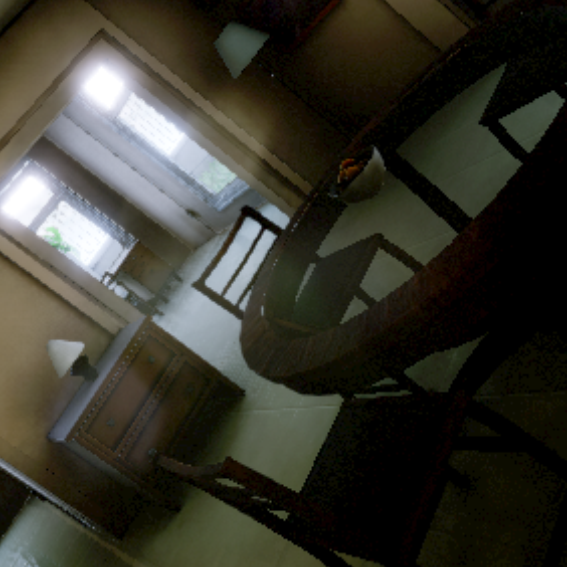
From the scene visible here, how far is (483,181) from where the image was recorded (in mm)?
3435

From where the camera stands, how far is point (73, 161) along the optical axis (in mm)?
8632

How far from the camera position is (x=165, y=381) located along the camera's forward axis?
389 centimetres

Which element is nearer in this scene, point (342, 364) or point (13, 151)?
point (342, 364)

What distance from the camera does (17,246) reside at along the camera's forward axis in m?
4.21

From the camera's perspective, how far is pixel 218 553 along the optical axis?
309 centimetres

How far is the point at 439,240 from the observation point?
340cm

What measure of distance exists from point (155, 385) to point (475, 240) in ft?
9.25

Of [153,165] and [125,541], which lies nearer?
[125,541]

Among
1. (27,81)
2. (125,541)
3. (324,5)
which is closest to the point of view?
(125,541)

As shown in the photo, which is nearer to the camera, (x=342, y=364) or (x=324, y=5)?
(x=342, y=364)

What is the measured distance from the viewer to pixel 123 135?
24.8 ft

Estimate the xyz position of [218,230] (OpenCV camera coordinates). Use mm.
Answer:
(-922, -715, 8440)

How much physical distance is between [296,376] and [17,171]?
7.67 meters

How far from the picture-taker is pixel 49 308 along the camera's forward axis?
4.24 metres

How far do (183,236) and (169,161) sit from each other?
1.57 meters

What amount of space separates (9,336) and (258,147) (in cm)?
253

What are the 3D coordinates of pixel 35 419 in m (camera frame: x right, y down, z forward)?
(-1.65, 0.89, 4.05)

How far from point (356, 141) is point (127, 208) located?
6.81 m

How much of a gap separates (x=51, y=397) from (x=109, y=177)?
16.7 feet

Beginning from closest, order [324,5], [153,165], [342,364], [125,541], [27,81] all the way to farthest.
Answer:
[342,364]
[125,541]
[27,81]
[324,5]
[153,165]

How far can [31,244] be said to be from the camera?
13.9 ft

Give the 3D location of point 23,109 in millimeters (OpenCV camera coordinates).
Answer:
(-1908, -1272, 4387)
